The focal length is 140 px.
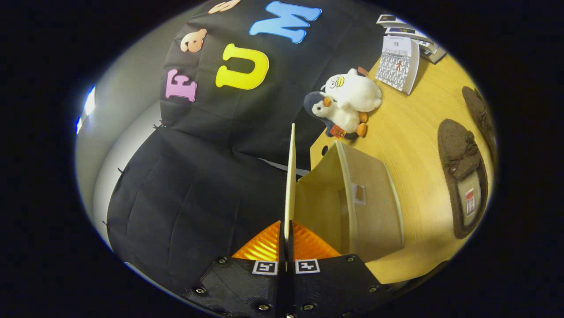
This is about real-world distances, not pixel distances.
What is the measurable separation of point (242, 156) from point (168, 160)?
58.2 cm

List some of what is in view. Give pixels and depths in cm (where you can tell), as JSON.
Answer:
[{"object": "light wooden table", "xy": [414, 145]}, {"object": "lid", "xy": [290, 177]}, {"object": "brown slipper", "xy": [460, 177]}, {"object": "storage box", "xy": [375, 207], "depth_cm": 19.9}, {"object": "patterned booklet", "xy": [399, 64]}]

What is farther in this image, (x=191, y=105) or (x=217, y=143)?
(x=217, y=143)

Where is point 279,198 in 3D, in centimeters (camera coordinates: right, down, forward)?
(-4.3, 26.2, 95.0)

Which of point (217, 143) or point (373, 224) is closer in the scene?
point (373, 224)

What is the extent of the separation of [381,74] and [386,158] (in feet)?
1.121

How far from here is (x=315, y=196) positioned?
1.362 feet

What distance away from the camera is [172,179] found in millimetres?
729

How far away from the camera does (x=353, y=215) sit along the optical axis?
171 mm

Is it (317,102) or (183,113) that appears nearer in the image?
(317,102)

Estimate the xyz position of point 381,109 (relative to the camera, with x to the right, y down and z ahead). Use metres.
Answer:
(0.312, -0.206, 0.364)

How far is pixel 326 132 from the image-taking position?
0.456m

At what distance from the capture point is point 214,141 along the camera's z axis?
1.048 m

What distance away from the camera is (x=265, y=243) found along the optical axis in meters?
0.096

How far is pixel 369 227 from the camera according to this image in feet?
0.552

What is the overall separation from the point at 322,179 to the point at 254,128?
0.694 m

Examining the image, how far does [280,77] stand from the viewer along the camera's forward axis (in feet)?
2.103

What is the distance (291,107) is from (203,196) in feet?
2.639
